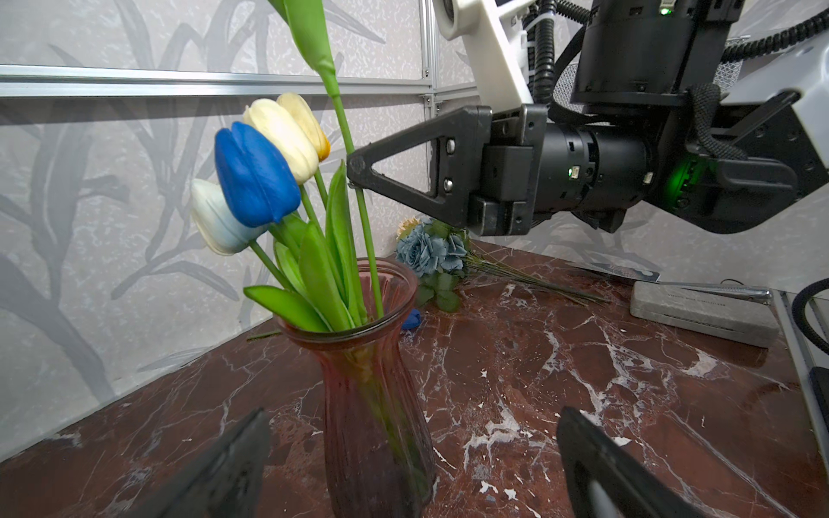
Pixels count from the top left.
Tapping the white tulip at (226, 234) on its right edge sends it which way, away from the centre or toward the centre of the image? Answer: away from the centre
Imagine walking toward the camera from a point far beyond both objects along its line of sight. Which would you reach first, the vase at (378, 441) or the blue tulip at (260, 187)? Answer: the vase
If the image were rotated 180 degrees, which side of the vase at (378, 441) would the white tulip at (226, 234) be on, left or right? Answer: right
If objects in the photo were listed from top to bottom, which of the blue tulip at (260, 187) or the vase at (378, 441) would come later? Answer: the vase
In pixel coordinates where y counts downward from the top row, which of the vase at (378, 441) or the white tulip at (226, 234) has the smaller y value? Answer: the white tulip
